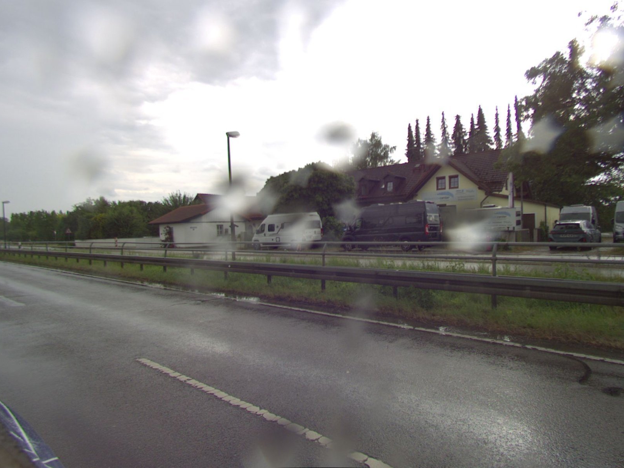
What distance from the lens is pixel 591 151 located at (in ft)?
55.3

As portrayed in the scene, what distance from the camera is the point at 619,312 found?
21.5ft

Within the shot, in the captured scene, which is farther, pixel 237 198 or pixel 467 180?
pixel 237 198

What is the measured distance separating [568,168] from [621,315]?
16680mm

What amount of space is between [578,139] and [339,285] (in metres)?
12.6

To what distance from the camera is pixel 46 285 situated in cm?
1329

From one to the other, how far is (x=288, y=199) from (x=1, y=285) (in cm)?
1997

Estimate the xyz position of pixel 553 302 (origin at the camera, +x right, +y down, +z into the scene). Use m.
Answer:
(4.37, 1.19, 6.88)

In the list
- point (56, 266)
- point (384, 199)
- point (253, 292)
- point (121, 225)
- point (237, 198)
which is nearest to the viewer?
point (253, 292)

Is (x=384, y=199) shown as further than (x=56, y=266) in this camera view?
Yes

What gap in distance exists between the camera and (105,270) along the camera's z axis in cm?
1763

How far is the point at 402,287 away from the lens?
783 cm

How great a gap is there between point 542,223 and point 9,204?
49.5 m

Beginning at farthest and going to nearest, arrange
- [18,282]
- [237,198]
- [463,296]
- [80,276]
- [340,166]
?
[340,166] > [237,198] > [80,276] > [18,282] > [463,296]

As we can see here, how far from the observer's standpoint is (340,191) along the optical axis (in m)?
31.6

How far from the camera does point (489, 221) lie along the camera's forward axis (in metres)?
21.6

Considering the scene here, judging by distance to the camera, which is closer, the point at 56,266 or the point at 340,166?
the point at 56,266

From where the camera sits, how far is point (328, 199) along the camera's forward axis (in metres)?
31.5

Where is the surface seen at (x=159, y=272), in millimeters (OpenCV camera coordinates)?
(-5904, 1434, 15396)

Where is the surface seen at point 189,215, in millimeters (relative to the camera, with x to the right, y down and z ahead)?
(-13192, -1900, 42700)

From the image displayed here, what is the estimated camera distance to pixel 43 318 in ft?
24.3

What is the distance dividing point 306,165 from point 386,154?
137ft

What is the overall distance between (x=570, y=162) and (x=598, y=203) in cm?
3375
